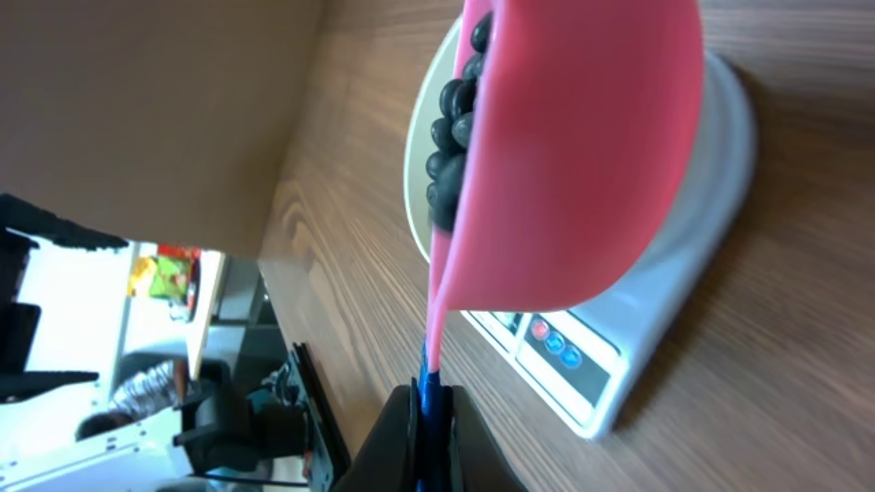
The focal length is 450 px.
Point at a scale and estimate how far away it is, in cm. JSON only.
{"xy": [579, 350], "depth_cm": 25.8}
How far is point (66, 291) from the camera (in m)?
2.306
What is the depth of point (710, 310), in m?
0.221
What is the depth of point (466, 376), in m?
0.367
